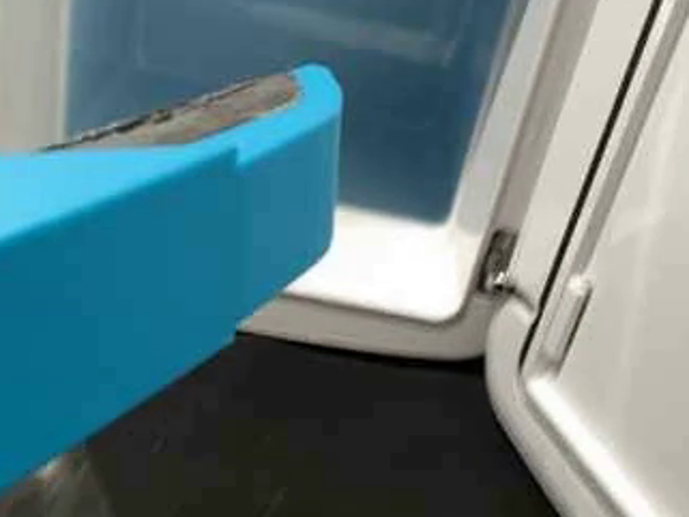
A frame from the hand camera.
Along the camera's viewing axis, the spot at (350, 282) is 43.1 cm out.
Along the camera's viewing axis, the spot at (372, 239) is 46.5 cm out.
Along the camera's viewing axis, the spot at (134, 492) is 34.0 cm out.
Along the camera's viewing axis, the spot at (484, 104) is 45.1 cm out.
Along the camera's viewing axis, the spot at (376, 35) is 56.4 cm out.
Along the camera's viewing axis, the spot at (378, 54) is 56.9 cm out.
